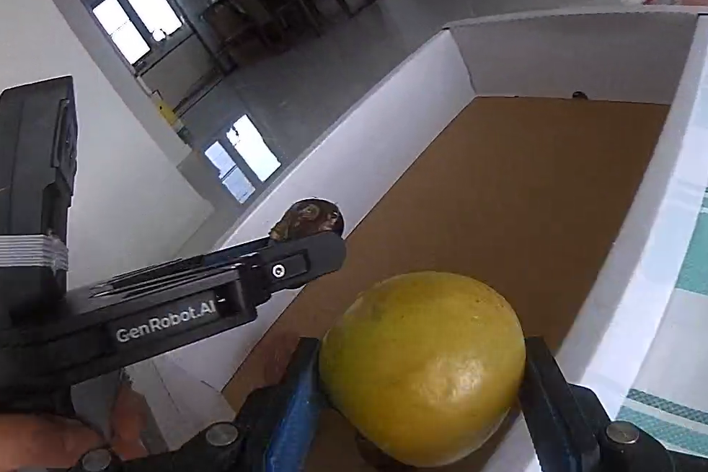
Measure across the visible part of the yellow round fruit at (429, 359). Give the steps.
True size ≈ 4.7 cm
Edge pixels: (364, 435), (491, 288)
Size in the image = √((491 - 364)² + (435 - 288)²) = 194 px
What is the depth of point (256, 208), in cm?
36.0
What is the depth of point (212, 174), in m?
2.549
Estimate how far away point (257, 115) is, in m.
2.953
